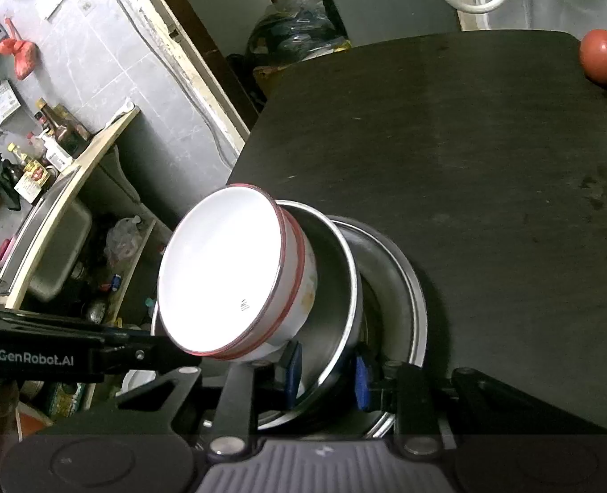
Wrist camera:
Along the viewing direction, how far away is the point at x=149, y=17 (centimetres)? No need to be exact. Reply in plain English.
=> Somewhere near 67 cm.
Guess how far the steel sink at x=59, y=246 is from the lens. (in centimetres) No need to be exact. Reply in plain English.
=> About 78 cm from the camera.
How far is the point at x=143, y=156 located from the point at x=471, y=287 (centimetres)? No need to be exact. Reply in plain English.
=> Around 119 cm.
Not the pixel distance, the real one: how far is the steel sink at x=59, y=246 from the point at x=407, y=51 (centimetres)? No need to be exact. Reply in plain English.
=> Around 98 cm.
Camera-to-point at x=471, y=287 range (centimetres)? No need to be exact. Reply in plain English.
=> 20 cm or so.
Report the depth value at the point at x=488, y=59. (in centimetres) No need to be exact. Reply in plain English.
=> The point at x=488, y=59 sits about 35 cm away.
